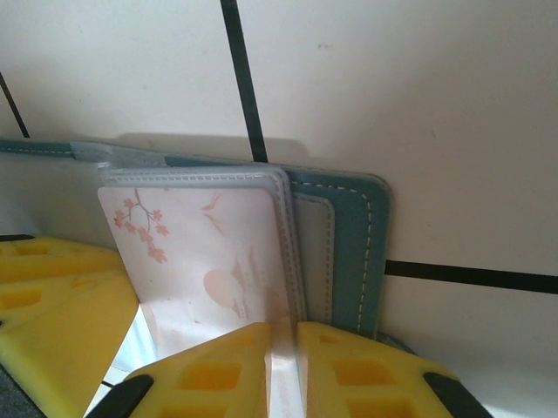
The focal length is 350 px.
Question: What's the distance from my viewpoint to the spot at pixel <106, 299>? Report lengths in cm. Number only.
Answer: 10.0

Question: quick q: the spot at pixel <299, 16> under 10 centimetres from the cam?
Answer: yes

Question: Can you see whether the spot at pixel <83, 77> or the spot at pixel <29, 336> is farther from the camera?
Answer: spot at pixel <83, 77>

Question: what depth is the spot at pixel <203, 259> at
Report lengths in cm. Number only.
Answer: 9.2

